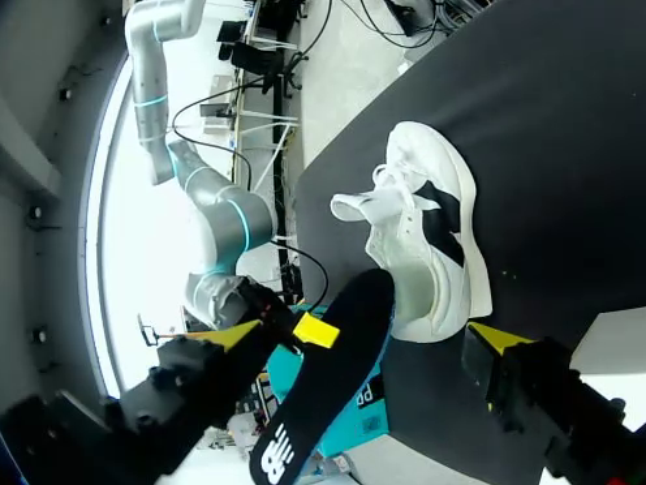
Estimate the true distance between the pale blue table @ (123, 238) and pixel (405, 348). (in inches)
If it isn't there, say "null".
null
Compare the depth of pixel (261, 33) and pixel (136, 215). Which is farther?
pixel (261, 33)
If I'm looking through this camera, how far away is the insole @ (326, 386), in inches? If it isn't there, say "null".
8.4
Is there a shoe in this image?
Yep
